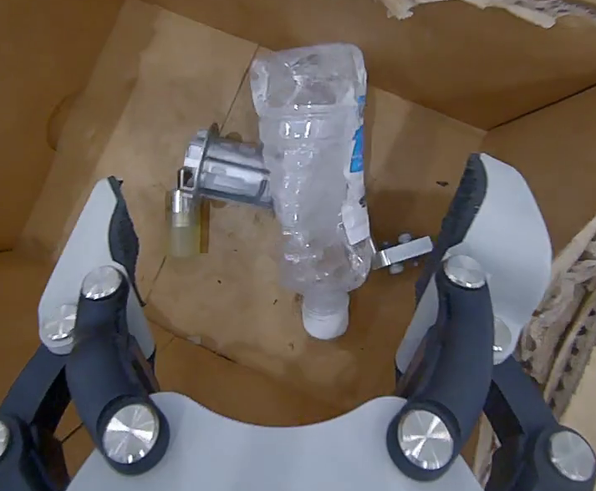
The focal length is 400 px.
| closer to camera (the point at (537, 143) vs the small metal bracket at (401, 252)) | point at (537, 143) |
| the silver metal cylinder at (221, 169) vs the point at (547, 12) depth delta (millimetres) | 112 |
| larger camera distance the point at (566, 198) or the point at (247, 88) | point at (247, 88) |
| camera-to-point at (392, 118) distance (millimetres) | 268 |
